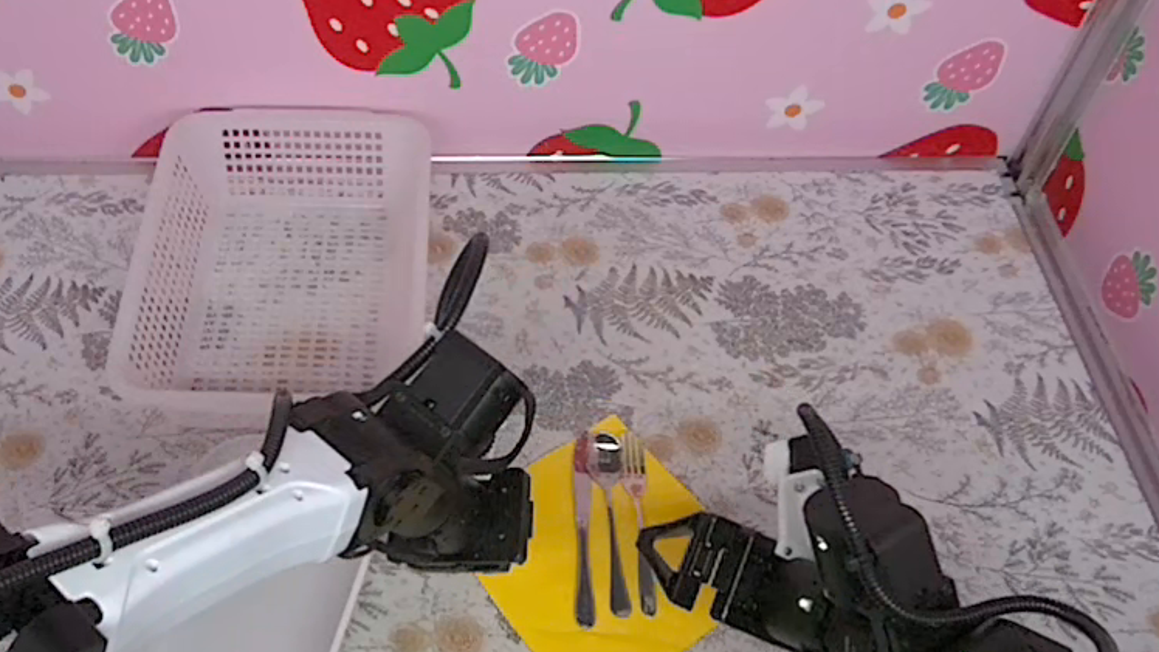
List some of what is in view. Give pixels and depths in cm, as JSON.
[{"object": "white perforated plastic basket", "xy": [273, 247], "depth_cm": 117.0}]
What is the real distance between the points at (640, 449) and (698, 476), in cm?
5.5
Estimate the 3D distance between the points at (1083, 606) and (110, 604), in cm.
81.4
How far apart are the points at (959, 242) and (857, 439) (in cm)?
29.0
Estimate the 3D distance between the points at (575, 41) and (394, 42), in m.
0.187
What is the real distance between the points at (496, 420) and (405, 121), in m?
0.511
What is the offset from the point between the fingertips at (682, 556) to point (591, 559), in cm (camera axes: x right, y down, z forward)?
-5.8, 2.4, 8.7
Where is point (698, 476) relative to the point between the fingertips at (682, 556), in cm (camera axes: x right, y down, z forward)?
4.4, -3.7, 13.7
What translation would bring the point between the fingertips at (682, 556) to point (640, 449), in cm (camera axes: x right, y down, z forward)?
-0.4, -5.8, 15.4
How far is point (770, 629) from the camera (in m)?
0.756
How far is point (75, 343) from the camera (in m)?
1.100
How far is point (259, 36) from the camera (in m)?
1.162
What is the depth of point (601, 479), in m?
0.982
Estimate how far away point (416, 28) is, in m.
1.153
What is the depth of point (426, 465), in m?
0.650
